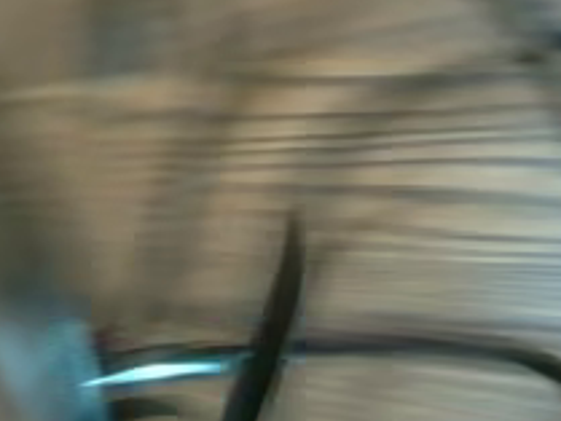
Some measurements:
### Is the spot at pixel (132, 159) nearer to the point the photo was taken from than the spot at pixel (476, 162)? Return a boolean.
False

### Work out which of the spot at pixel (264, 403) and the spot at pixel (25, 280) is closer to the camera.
The spot at pixel (264, 403)

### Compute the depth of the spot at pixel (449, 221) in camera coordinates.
22.8 centimetres

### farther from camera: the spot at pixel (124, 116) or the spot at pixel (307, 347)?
The spot at pixel (124, 116)

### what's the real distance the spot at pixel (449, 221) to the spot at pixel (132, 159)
11.0 centimetres

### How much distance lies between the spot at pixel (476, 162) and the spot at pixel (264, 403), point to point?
9.2 centimetres

